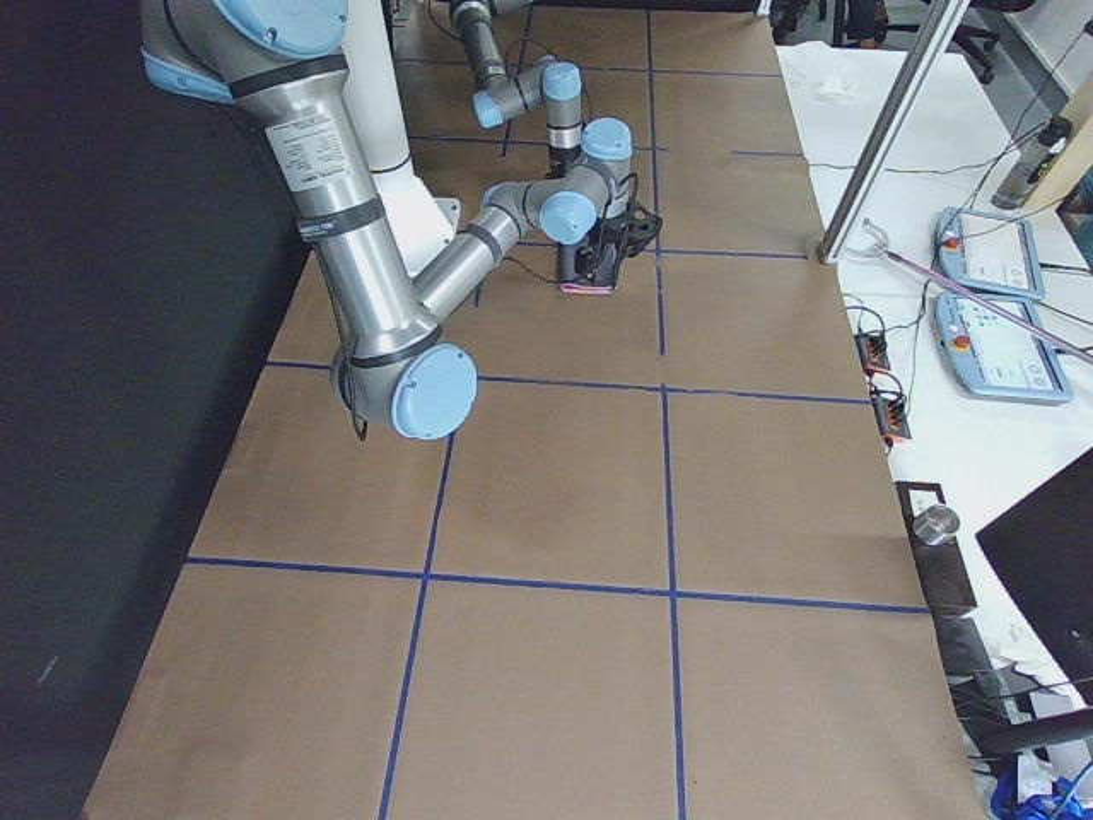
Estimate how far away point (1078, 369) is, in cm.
138.8
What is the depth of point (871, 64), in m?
2.147
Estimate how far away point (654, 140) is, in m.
1.710
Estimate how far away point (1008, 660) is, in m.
1.035
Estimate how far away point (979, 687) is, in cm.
100.7
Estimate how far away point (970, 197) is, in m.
1.716
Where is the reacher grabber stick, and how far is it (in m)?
(882, 248), 1.595 m
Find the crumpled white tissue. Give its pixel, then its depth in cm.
(832, 91), 203.7 cm
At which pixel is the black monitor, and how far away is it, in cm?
(1039, 550), 89.0 cm
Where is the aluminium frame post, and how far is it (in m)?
(933, 26), 1.020 m
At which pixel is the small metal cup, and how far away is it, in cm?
(935, 525), 107.8 cm
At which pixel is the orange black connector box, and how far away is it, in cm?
(871, 347), 137.8 cm
